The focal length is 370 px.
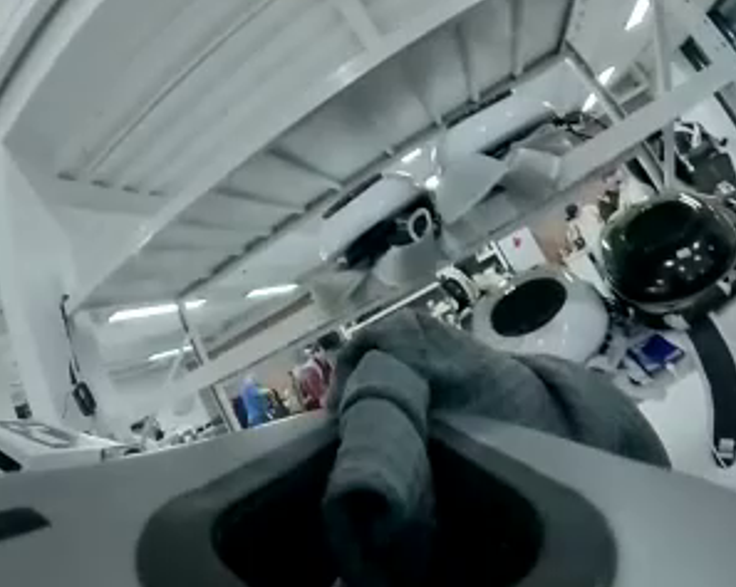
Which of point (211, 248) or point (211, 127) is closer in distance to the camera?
point (211, 248)

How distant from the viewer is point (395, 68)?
0.746 metres

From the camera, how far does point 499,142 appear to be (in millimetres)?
661

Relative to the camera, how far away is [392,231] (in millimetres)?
743

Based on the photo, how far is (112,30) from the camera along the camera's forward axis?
0.981 m

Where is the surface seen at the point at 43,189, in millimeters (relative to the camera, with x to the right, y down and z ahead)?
(-1471, -399, 1348)

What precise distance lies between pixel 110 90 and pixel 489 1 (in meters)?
1.520

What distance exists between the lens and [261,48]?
163.6cm

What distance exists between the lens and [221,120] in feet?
6.659

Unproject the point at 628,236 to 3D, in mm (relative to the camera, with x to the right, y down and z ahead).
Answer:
(595, -111, 736)

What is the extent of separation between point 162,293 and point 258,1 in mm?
1389

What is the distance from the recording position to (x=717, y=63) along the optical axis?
0.460m

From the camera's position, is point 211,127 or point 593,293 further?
point 211,127

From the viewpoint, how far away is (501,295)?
865mm

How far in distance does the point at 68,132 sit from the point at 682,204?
220.5 centimetres

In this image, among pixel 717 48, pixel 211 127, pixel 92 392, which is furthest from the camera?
pixel 211 127

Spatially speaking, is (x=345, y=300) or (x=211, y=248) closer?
(x=345, y=300)

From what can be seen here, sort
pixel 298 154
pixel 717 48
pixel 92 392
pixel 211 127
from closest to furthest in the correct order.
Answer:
pixel 717 48 → pixel 298 154 → pixel 92 392 → pixel 211 127

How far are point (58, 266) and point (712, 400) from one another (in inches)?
76.00

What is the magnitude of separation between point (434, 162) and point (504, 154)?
0.168 meters

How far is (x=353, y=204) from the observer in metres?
0.812

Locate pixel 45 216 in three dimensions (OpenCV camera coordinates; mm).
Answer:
(-1310, -252, 1239)

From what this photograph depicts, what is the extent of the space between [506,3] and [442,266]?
66.3 cm
